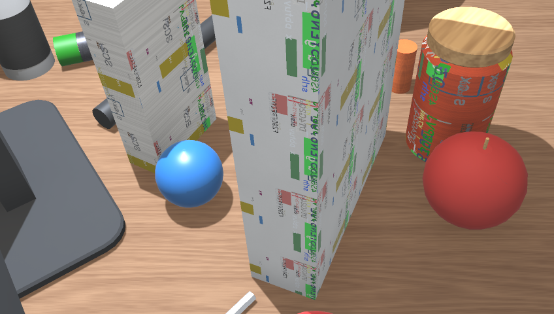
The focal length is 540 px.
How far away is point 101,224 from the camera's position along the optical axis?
0.444 meters

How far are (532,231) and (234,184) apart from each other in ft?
0.820

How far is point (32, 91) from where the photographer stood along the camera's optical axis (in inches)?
22.99

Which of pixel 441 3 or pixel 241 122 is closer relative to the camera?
pixel 241 122

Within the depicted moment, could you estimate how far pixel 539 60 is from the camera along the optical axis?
1.909 ft

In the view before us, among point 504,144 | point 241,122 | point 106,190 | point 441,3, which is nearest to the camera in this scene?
point 241,122

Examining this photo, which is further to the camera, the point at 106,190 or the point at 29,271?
the point at 106,190

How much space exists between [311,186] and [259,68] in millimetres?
80

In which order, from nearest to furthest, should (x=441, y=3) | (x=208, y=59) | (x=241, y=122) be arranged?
(x=241, y=122) → (x=208, y=59) → (x=441, y=3)

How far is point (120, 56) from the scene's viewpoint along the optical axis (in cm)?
39.6

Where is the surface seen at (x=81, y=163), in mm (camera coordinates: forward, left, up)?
(493, 179, -6)

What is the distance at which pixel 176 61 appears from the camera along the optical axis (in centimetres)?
44.7

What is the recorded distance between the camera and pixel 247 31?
0.807 ft

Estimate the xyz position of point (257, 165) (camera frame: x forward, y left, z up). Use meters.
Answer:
(0.313, 0.011, -0.005)

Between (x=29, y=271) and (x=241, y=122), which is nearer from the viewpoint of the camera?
(x=241, y=122)

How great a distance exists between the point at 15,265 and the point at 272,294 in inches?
7.97

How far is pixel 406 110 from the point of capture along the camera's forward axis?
0.537 m

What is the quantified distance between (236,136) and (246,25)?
0.251 ft

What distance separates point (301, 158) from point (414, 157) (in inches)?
9.07

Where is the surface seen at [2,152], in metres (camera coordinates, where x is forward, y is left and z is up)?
(0.421, 0.215, 0.004)

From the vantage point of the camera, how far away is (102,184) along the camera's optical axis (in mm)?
475

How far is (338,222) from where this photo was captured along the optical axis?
0.400 meters

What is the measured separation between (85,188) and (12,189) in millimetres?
57
